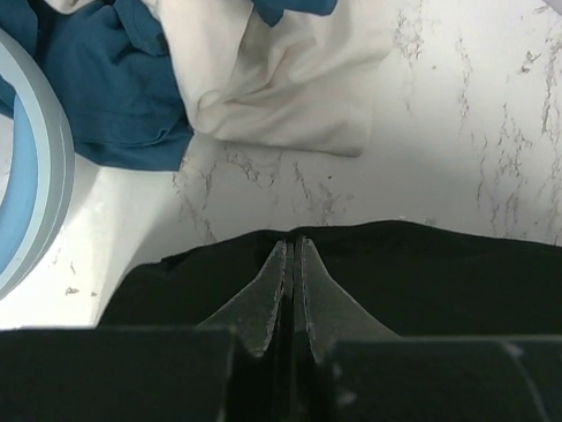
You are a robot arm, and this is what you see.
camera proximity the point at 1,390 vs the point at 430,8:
the point at 1,390
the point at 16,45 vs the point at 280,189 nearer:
the point at 16,45
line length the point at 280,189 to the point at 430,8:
194 mm
